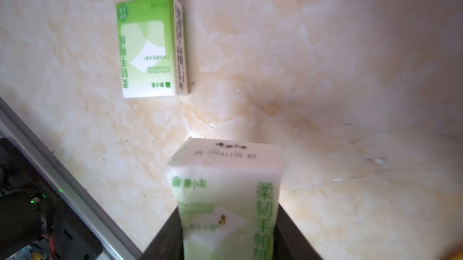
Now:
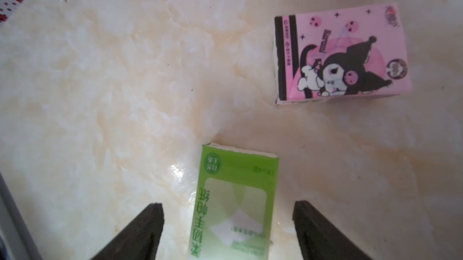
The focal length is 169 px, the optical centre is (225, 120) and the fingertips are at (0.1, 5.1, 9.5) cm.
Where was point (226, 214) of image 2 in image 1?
[139, 49]
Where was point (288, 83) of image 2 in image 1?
out of view
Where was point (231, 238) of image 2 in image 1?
[146, 65]
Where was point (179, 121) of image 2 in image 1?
[109, 4]
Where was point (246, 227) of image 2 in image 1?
[154, 54]
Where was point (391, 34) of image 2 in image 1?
out of view
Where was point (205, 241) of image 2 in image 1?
[129, 74]
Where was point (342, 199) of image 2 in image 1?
[240, 31]
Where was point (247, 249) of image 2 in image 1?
[158, 70]
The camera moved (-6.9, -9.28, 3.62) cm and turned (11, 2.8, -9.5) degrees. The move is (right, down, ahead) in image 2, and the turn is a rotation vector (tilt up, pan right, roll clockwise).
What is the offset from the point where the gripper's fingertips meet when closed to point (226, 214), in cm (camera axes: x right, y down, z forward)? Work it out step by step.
Match in image 1: (139, 49)
Lens distortion: small
With the camera's turn undone = (139, 49) rotated by (-11, -2.8, 9.5) degrees = (144, 70)
Shift in y = 70 − 214 = -144 px
Pixels from centre = 70 − 120 = -50 px
Depth = (focal length × move down − pixels from centre × move ahead) / shift = (169 × (-9.28) − (-50) × 3.62) / (-144) = (-1568.32 − (-181)) / (-144) = -1387.32 / (-144) = 9.6 cm
Right of the camera ≈ 0.1 cm
Down from the camera ≈ 5.0 cm
From the fingertips = (right, down, depth) − fingertips = (0.1, 5.0, 9.6) − (0.1, 5.1, 9.5) = (0.0, -0.1, 0.1) cm
Between the fingers? yes
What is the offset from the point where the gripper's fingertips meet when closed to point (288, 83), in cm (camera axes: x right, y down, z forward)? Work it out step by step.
Match in image 1: out of view, so can't triangulate
Estimated depth ≈ 10.7 cm
Right of the camera = (x − centre x) × depth / focal length = (288 − 225) × 10.7 / 169 = 4.0 cm
Down from the camera = (y − centre y) × depth / focal length = (83 − 120) × 10.7 / 169 = -2.3 cm
From the fingertips = (right, down, depth) − fingertips = (4.0, -2.3, 10.7) − (0.1, 5.1, 9.5) = (3.9, -7.4, 1.2) cm
Between the fingers? no
